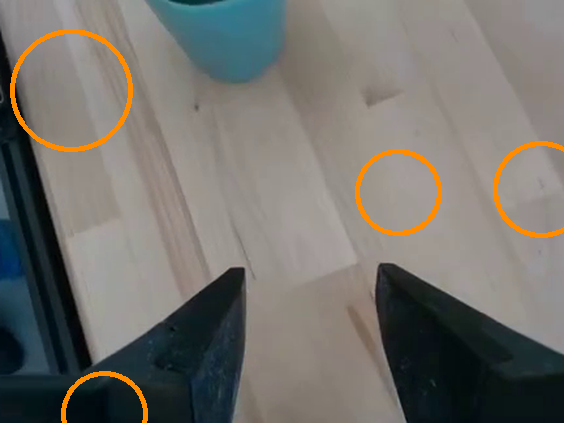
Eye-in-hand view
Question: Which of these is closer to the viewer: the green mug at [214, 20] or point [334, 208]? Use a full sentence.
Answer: Checking the green mug at [214, 20] against point [334, 208], the one with less depth is the green mug at [214, 20].

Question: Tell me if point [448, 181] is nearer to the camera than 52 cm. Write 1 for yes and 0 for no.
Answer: 1

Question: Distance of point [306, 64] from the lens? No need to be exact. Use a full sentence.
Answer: The range from the camera to point [306, 64] is 30 cm.

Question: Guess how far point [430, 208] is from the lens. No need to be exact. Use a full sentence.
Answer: Point [430, 208] appears at a camera distance of 28 cm.

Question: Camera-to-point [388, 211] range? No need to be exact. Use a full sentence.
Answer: Relative to the camera, point [388, 211] sits at a depth of 28 cm.

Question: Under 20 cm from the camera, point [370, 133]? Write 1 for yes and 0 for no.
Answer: 0

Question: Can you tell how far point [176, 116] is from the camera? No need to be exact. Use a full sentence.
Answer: Point [176, 116] has a depth from the camera of 30 cm.

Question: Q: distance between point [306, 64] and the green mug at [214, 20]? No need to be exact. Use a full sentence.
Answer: The 3D distance between point [306, 64] and the green mug at [214, 20] comes to 10 cm.

